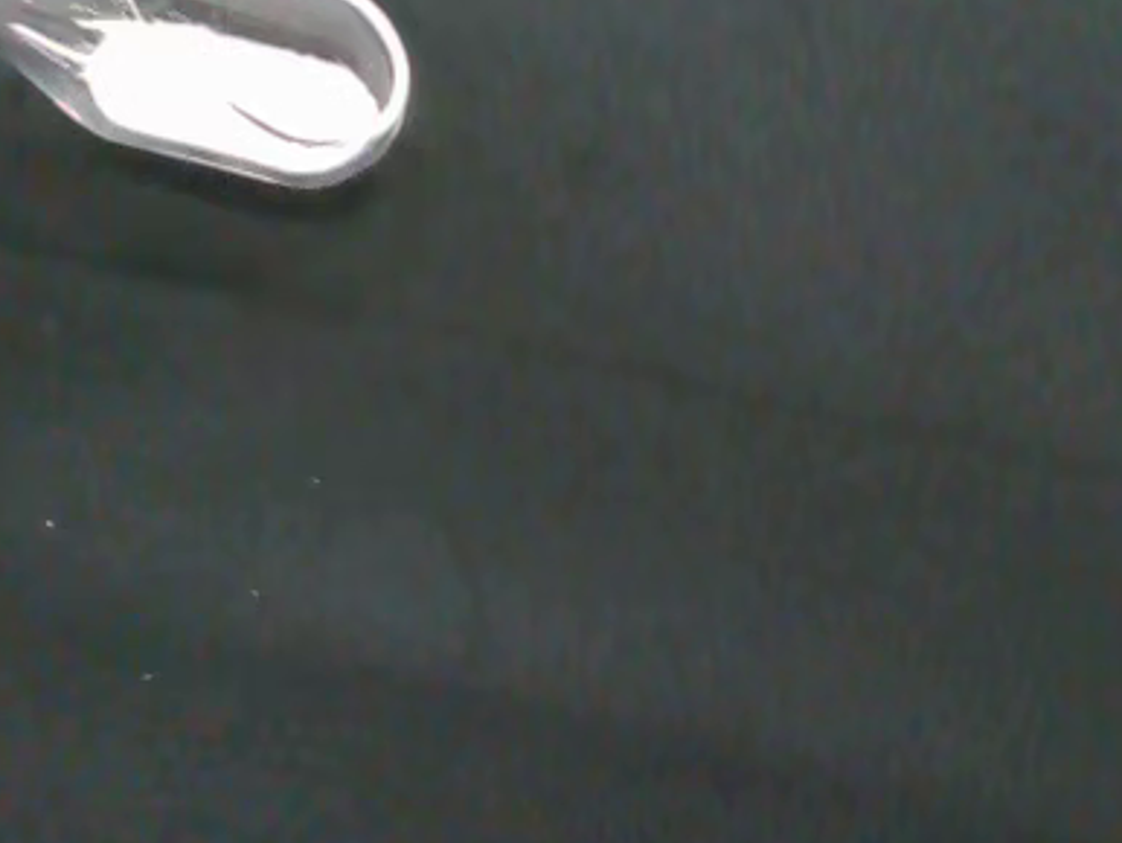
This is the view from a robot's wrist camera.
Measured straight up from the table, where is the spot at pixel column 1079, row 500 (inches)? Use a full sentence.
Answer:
Relative to the table, the height of the spot at pixel column 1079, row 500 is 0.0 in.
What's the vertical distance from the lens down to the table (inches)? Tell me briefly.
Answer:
The lens's height over the table is 10.3 in.
